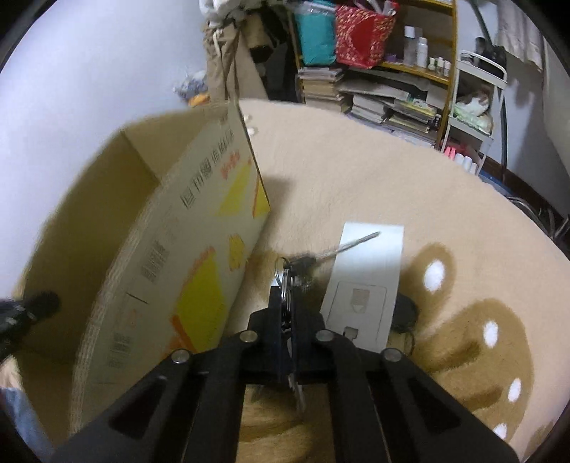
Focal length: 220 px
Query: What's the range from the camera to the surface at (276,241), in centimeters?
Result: The depth is 18.2 cm.
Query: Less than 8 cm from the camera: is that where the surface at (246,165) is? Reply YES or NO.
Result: NO
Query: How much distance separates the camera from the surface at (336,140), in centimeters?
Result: It's 26.0 cm away.
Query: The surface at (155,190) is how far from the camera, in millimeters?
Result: Depth: 214 mm.
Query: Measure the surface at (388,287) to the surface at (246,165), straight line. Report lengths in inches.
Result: Somewhere around 4.9 in.
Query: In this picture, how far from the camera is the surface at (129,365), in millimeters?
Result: Depth: 63 mm.
